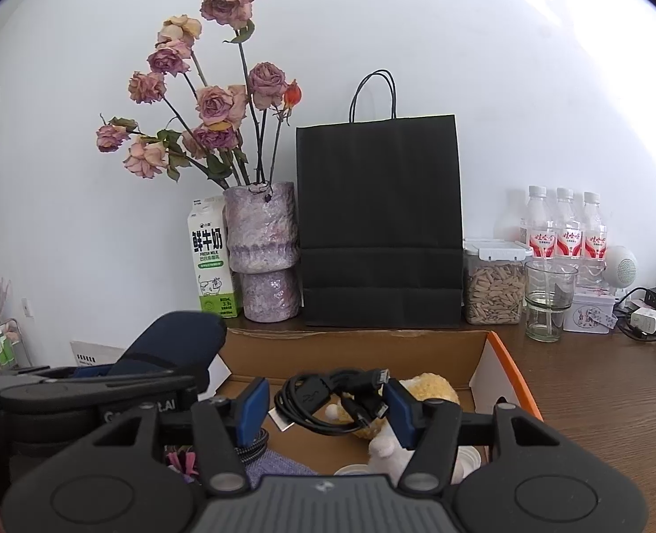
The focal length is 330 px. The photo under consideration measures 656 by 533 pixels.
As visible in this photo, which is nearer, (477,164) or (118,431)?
(118,431)

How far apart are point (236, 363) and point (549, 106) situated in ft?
2.262

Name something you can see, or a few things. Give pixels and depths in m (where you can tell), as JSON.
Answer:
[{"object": "coiled black cable", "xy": [334, 403]}, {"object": "glass", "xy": [548, 300]}, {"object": "box", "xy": [361, 355], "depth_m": 0.338}, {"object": "black paper bag", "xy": [378, 221], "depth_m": 0.499}, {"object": "milk carton", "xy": [212, 261], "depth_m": 0.598}]

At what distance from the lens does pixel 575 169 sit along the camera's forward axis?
48.2cm

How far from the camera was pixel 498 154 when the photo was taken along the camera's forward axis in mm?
523

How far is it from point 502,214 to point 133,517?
0.635 m

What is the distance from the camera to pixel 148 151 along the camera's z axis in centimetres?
44.3

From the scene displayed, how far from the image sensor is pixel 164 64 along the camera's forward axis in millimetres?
367

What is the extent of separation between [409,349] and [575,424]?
0.655ft

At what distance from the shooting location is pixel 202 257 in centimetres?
59.7

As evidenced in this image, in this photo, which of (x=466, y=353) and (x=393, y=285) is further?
(x=393, y=285)

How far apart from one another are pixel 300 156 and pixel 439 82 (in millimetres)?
298

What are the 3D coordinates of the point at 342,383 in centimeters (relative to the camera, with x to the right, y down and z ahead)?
(0.7, 5.8, 15.7)

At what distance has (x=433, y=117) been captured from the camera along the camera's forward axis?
0.439 meters

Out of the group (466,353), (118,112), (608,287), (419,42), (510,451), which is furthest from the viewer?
(118,112)

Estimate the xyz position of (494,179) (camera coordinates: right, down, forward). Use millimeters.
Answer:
(302, -166, 535)

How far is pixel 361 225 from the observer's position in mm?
508

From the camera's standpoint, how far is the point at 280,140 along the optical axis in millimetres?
606
